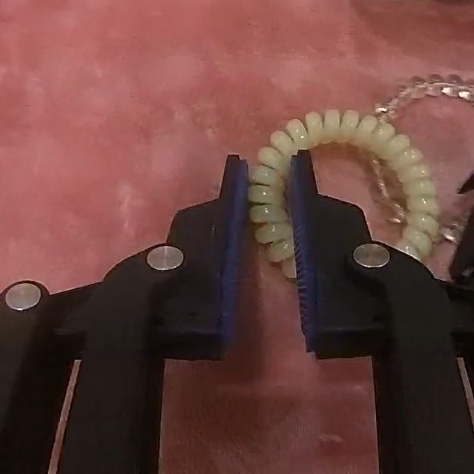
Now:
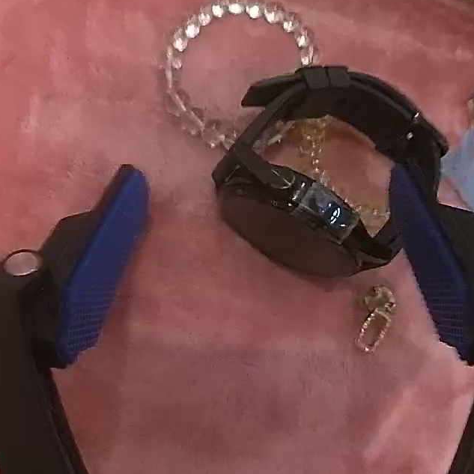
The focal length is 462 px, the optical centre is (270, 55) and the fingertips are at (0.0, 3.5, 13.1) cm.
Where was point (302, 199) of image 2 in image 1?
out of view
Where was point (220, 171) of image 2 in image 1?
[459, 265]
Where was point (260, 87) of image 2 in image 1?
out of view
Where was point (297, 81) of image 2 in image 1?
out of view
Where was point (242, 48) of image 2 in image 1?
[435, 132]
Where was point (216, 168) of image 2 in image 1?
[452, 263]
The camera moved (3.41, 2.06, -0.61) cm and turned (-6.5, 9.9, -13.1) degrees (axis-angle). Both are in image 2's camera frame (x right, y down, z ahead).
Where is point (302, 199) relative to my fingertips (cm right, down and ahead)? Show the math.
Same point in image 1: out of view, so can't triangulate
Estimated depth ≈ 10.9 cm
Right of the camera = (x - centre x) * depth / focal length = (302 - 270) * 10.9 / 462 = 0.8 cm
Down from the camera = (y - centre y) * depth / focal length = (199 - 55) * 10.9 / 462 = 3.4 cm
Offset = (right, down, depth) - fingertips = (0.8, 3.4, 10.9) - (0.0, 3.5, 13.1) = (0.8, -0.1, -2.2) cm
Between the fingers? yes
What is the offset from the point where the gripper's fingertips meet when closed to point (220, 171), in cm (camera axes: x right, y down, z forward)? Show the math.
Same point in image 1: (459, 265)
Lens distortion: too large to triangulate
Estimated depth ≈ 12.3 cm
Right of the camera = (x - centre x) * depth / focal length = (220 - 270) * 12.3 / 462 = -1.3 cm
Down from the camera = (y - centre y) * depth / focal length = (171 - 55) * 12.3 / 462 = 3.1 cm
Offset = (right, down, depth) - fingertips = (-1.3, 3.1, 12.3) - (0.0, 3.5, 13.1) = (-1.3, -0.4, -0.8) cm
Between the fingers? yes
